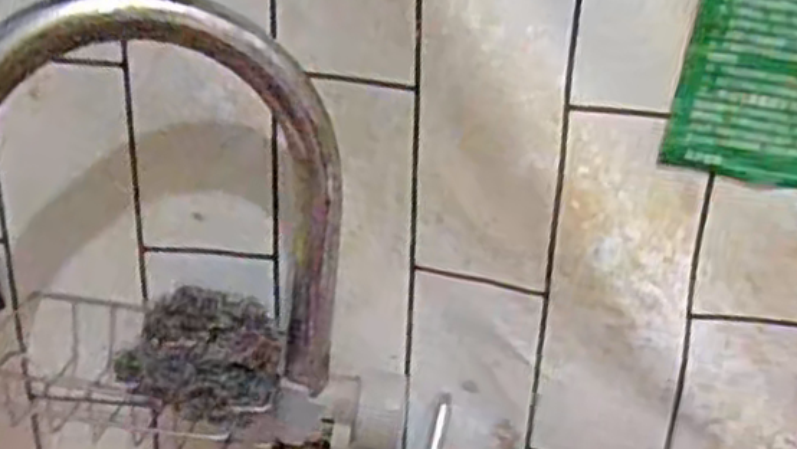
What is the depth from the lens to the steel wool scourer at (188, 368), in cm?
48.1
